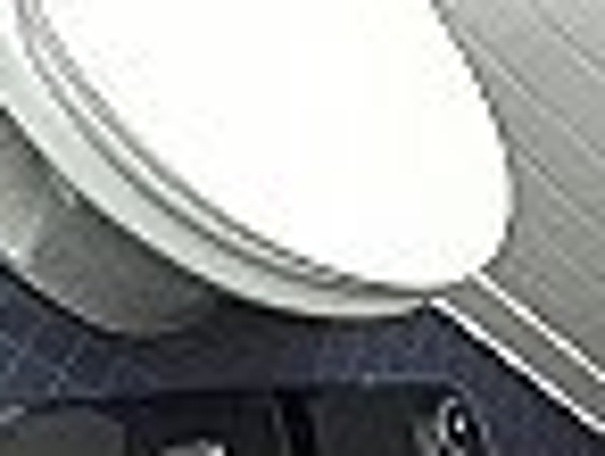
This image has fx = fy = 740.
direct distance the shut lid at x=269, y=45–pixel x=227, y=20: 1.5 inches
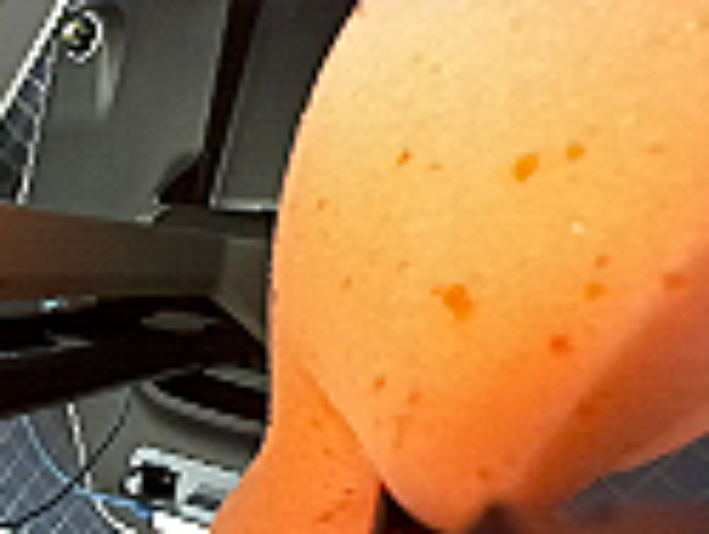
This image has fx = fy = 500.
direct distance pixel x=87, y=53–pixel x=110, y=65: 1.1 inches
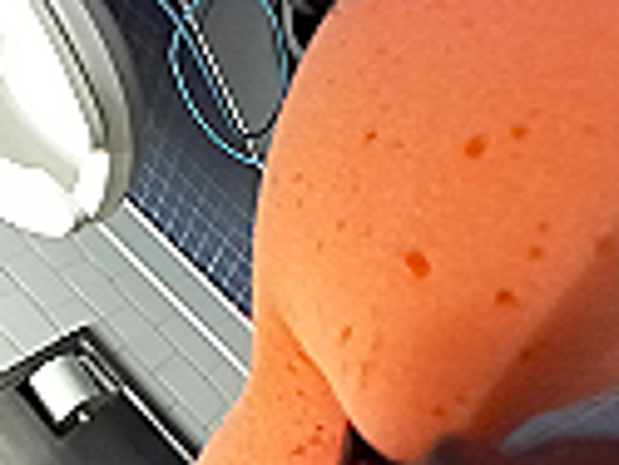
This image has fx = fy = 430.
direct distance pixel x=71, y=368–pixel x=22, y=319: 6.4 inches
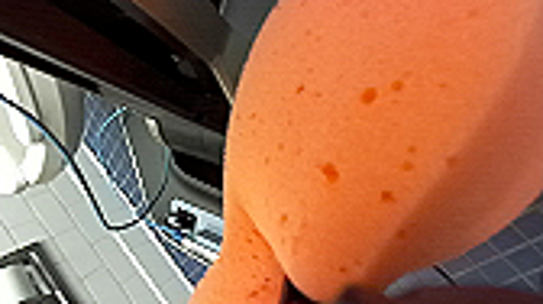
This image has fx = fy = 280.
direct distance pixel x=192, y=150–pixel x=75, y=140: 11.8 inches
